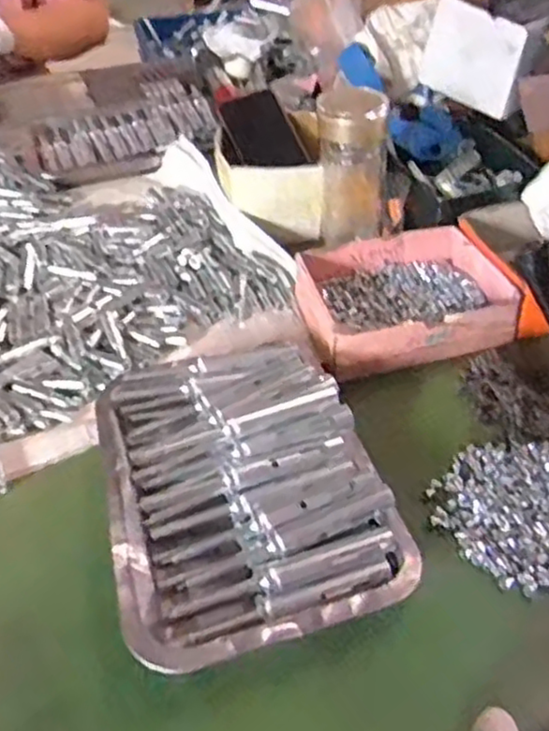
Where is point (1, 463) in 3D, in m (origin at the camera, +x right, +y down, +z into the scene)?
(-0.207, 0.073, 0.560)

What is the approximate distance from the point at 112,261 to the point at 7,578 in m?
0.34

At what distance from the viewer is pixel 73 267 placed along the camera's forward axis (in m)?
0.73

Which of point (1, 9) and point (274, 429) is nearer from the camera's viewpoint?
point (274, 429)

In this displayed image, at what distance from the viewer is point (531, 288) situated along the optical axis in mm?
589

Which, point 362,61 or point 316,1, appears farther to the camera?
point 316,1

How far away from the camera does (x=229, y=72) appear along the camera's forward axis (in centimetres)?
102.6

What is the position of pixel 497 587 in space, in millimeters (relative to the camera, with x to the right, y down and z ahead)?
(148, 145, 470)

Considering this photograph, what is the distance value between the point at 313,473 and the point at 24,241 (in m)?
0.45

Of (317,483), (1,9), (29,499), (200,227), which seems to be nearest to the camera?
(317,483)

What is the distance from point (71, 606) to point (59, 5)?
1.04 m

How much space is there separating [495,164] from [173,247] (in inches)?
14.77

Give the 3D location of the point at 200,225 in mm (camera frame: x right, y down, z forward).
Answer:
(-80, -154, 761)

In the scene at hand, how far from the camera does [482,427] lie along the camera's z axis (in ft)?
1.84

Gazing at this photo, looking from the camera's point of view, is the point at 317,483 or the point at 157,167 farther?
the point at 157,167

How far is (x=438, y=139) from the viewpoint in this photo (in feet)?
2.50

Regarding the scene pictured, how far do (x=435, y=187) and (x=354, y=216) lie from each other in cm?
8.9

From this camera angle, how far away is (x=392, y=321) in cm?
66.1

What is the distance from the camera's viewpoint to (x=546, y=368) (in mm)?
603

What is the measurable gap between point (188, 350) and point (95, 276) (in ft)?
0.47

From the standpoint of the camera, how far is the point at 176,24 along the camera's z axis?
1528 millimetres

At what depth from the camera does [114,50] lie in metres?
2.34

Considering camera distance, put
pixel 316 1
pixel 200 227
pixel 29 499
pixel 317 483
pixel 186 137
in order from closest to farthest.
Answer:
pixel 317 483
pixel 29 499
pixel 200 227
pixel 186 137
pixel 316 1
